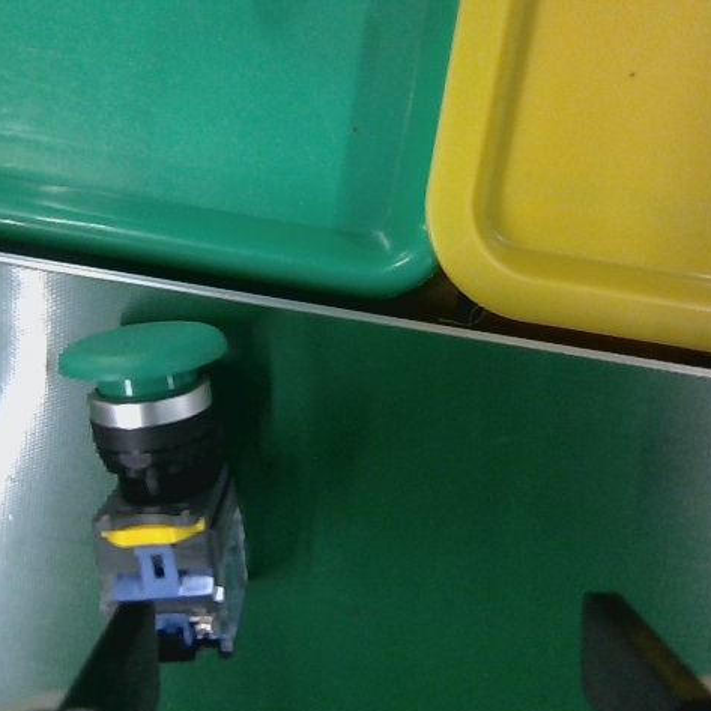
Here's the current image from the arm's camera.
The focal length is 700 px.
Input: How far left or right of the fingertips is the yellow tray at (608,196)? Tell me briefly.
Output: Best guess: 9.0 cm right.
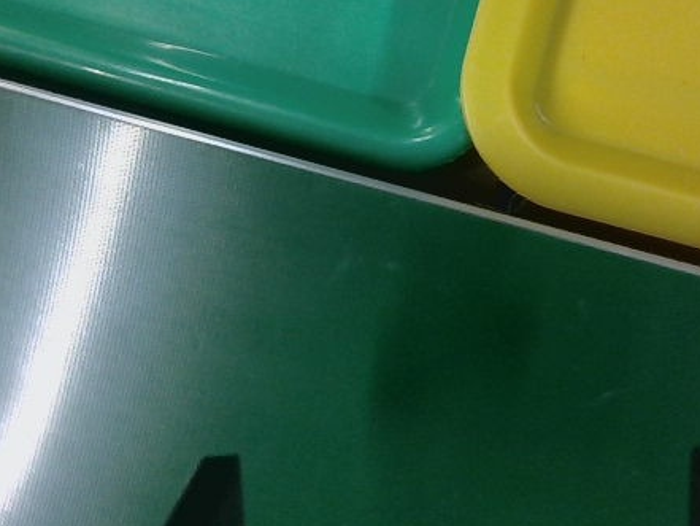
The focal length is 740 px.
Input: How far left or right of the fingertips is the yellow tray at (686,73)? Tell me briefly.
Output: Best guess: 7.8 cm right.
